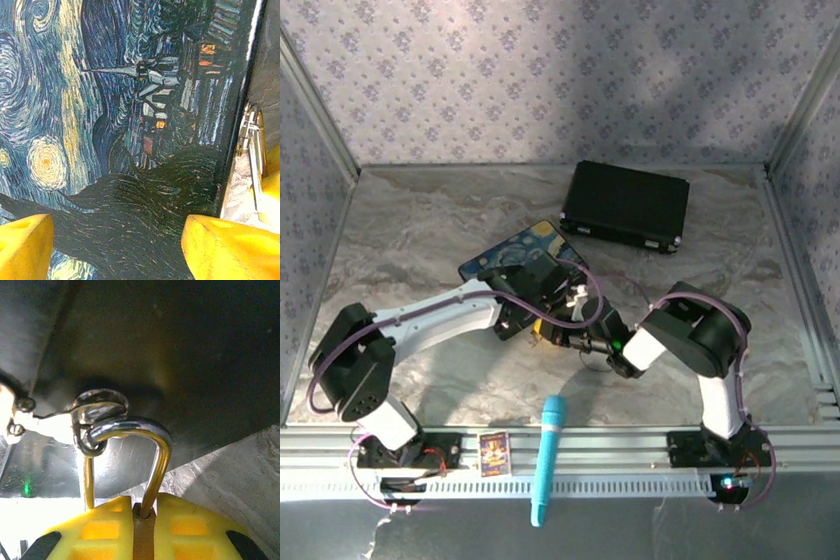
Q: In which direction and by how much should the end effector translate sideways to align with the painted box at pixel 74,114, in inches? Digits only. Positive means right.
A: -0.9
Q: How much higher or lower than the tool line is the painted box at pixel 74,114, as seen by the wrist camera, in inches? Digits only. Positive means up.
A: 1.2
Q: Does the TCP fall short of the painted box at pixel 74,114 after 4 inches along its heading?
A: No.
